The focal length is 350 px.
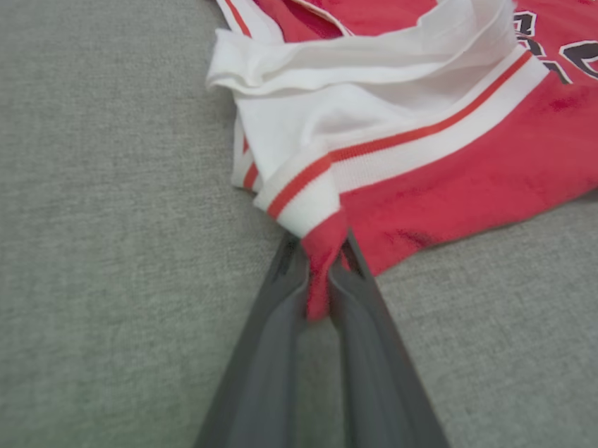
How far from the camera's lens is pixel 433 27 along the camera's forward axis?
5.04 inches

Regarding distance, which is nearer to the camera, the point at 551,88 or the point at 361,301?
the point at 361,301

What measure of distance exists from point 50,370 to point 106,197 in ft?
0.160

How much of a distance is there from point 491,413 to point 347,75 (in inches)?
4.55

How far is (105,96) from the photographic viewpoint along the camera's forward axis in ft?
0.429

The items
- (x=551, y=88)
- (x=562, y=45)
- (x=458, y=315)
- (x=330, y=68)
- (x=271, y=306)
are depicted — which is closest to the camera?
(x=271, y=306)

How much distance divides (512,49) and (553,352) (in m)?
0.126

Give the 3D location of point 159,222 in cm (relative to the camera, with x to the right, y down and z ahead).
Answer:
(-4.2, -0.1, 10.6)

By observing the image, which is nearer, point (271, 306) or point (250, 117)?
point (271, 306)

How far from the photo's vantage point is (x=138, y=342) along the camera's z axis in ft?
0.294

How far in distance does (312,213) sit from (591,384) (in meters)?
0.098

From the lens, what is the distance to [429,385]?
9.1 centimetres

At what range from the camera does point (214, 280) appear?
9.9cm

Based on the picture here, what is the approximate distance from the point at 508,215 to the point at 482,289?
1.28 inches

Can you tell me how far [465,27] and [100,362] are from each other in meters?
0.163

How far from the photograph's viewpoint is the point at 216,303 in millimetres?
96

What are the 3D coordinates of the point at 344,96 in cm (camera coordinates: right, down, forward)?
(1.5, -4.3, 11.2)

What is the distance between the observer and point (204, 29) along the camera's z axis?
0.537 ft

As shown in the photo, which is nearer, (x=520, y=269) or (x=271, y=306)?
(x=271, y=306)

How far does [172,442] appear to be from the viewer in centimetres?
8.1

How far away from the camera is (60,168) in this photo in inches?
4.41

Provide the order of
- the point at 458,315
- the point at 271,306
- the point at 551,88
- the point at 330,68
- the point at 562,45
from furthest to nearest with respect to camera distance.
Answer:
the point at 562,45 > the point at 551,88 > the point at 330,68 > the point at 458,315 > the point at 271,306

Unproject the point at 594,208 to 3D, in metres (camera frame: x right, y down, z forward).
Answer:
(0.122, -0.006, 0.130)
